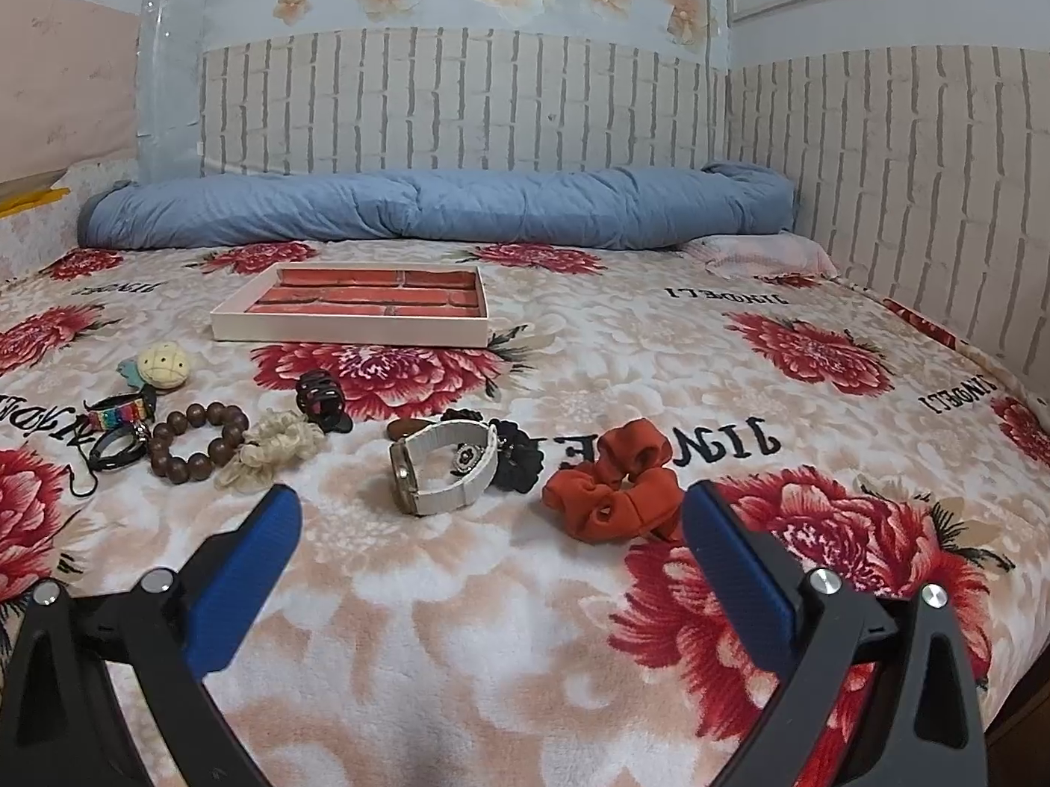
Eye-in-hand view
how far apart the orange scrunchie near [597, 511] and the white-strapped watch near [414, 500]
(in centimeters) 10.5 centimeters.
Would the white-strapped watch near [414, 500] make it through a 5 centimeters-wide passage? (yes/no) No.
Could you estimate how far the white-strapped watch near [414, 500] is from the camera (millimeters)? 258 millimeters.
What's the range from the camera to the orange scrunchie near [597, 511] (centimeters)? 23.8 centimeters.
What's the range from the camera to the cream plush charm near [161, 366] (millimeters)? 354 millimeters.
